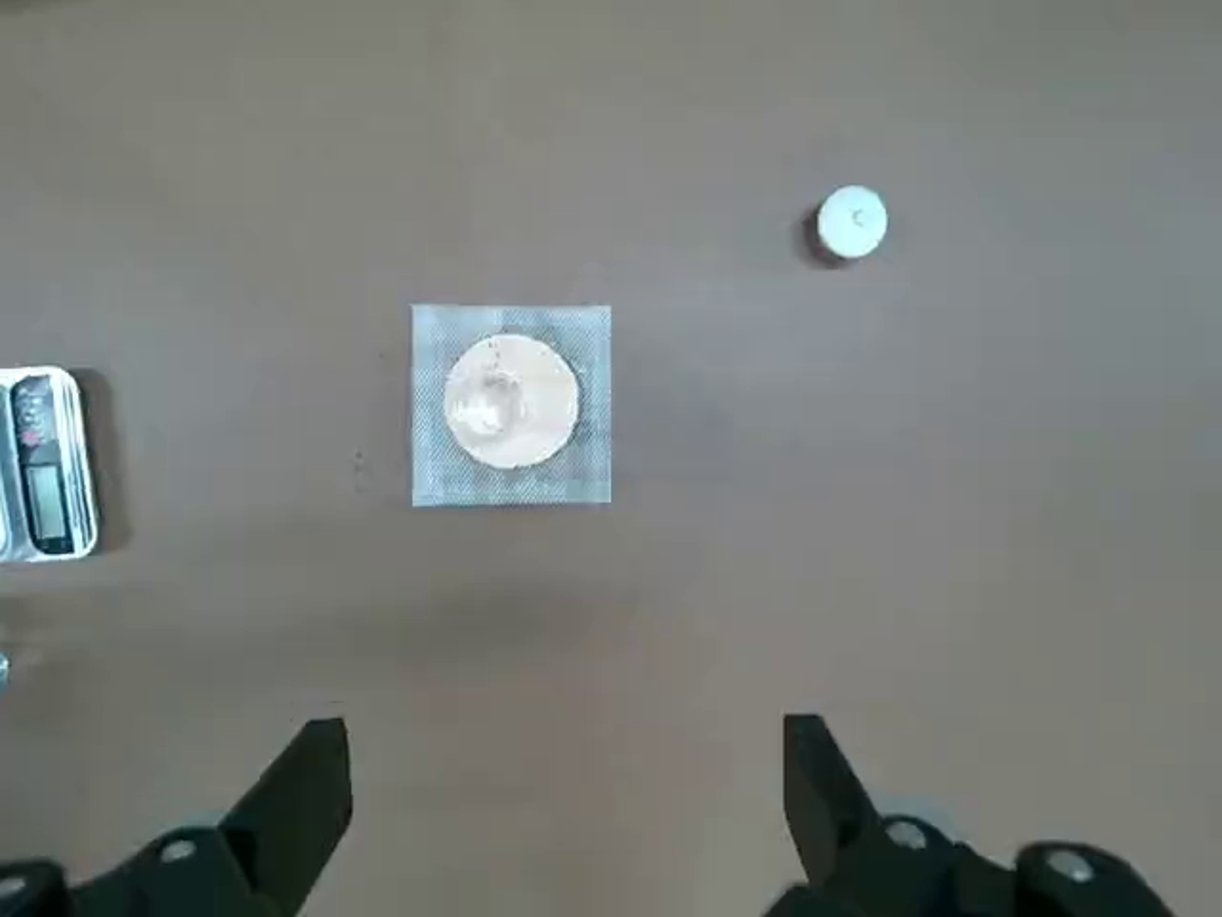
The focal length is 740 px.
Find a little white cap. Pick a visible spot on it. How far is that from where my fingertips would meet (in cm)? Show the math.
Where the fingertips would meet: pixel (572, 720), depth ≈ 15.6 cm
Little white cap: pixel (850, 224), depth ≈ 55.0 cm
Forward = object depth − fingertip depth = 55.0 − 15.6 = 39.4 cm
Right of the fingertips ≈ 18.6 cm
Down from the fingertips ≈ -23.2 cm
Distance = √(forward² + right² + down²) = √(39.4² + 18.6² + (-23.2)²) = 49.4 cm
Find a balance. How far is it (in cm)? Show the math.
Position in the image: (48, 507)
Edge pixels: (48, 367), (48, 558)
Size in the image = 558 − 367 = 191 px
Physical size ≈ 14.8 cm
Depth = focal length × physical size ÷ size in the image = 740 × 14.8 ÷ 191 = 57.3 cm
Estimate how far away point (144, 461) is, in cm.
58.9
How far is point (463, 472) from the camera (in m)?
0.465
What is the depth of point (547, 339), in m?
0.463
